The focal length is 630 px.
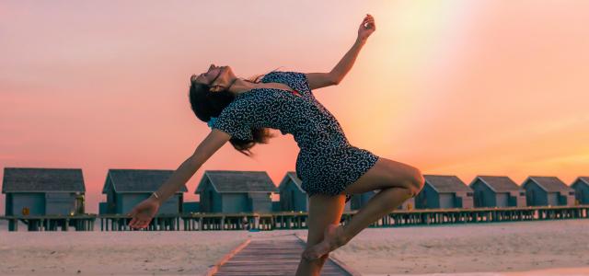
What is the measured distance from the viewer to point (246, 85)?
2.90m

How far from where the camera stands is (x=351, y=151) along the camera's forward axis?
2.66 meters

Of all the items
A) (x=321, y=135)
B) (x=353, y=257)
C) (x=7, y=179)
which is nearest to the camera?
(x=321, y=135)

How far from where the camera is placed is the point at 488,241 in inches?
1160

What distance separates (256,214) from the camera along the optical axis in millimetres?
43594

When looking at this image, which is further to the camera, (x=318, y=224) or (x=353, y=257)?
(x=353, y=257)

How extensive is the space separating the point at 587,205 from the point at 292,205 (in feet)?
120

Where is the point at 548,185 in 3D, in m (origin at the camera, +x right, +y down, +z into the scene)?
(26.61, 4.96, 65.56)

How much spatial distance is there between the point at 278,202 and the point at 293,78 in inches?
1887

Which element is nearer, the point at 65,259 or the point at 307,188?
the point at 307,188

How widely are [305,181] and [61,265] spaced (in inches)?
753

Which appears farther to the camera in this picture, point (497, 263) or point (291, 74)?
point (497, 263)

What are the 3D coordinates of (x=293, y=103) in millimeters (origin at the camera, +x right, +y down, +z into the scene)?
(-6, -151, 2740)

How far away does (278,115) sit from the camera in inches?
107

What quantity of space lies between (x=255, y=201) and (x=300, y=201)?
442cm

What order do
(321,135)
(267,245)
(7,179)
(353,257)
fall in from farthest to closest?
(7,179), (353,257), (267,245), (321,135)

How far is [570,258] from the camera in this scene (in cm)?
2047

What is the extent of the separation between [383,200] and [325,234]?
1.01 feet

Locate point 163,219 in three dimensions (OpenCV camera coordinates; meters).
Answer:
(-9.42, 5.85, 45.03)

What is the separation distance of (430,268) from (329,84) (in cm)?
1525

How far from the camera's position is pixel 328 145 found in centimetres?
266

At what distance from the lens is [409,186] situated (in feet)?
8.49

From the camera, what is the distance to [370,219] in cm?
267
